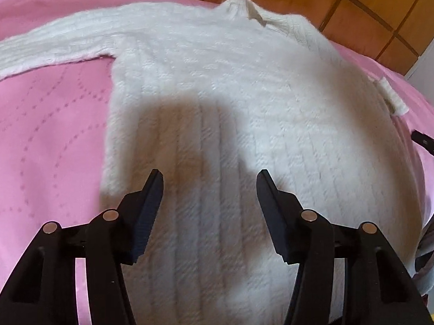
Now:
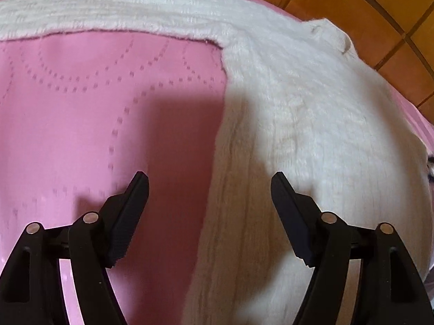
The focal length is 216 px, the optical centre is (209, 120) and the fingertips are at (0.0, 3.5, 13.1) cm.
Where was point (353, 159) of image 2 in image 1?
[270, 133]
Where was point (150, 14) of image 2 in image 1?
[51, 47]
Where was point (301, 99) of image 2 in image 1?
[193, 84]
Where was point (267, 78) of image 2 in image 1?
[156, 74]
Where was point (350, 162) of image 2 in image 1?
[266, 137]
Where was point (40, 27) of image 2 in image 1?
out of view
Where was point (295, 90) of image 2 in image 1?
[187, 77]
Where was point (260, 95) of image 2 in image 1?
[142, 94]
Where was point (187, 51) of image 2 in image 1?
[82, 72]
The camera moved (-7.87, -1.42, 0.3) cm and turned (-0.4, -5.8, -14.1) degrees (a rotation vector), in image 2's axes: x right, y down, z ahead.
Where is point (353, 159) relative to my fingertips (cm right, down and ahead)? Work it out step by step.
In image 1: (270, 133)
Lens distortion: too large to triangulate
Depth by eye: about 18.7 cm
Right of the camera: about 15.1 cm
Down from the camera: about 4.1 cm
Offset = (right, down, depth) - fingertips = (15.1, 4.1, 18.7) - (0.0, 3.5, 13.1) = (15.1, 0.6, 5.6) cm
Would closing now pinch that exact spot? no
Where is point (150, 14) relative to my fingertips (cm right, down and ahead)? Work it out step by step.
In image 1: (51, 47)
Lens distortion: too large to triangulate
Depth by eye: about 21.1 cm
Right of the camera: about -6.6 cm
Down from the camera: about -11.8 cm
Offset = (right, down, depth) - fingertips = (-6.6, -11.8, 21.1) - (0.0, 3.5, 13.1) = (-6.6, -15.3, 8.0) cm
Would closing now pinch that exact spot? no
